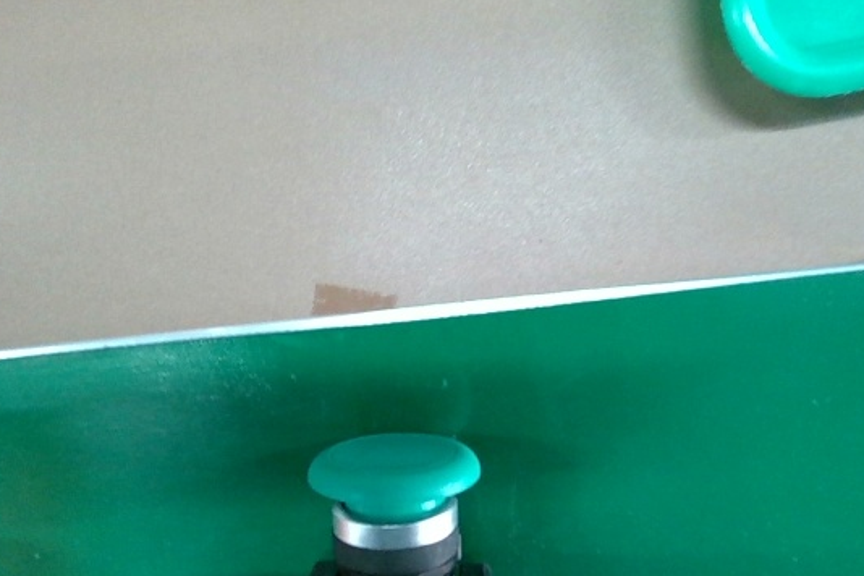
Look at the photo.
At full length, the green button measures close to 4 cm.
